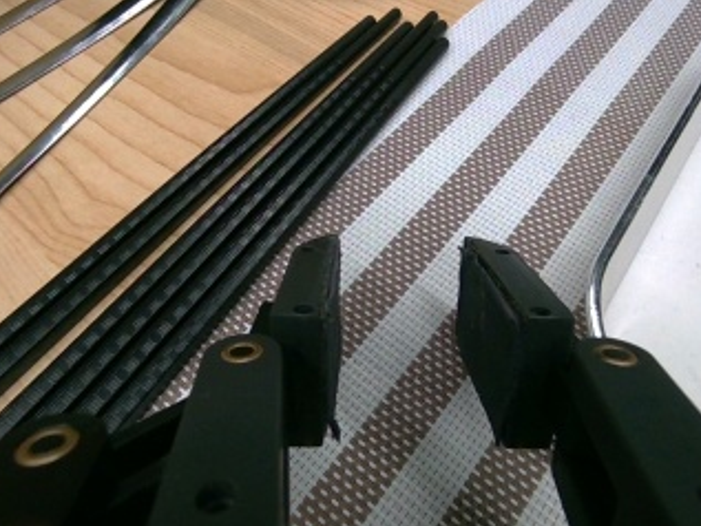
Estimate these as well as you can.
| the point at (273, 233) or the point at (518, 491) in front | the point at (518, 491) |
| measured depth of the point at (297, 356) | 7.2 centimetres |
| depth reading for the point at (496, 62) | 15.8 centimetres |
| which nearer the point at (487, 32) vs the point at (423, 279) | the point at (423, 279) |
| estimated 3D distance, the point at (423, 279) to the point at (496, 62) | 8.7 centimetres |
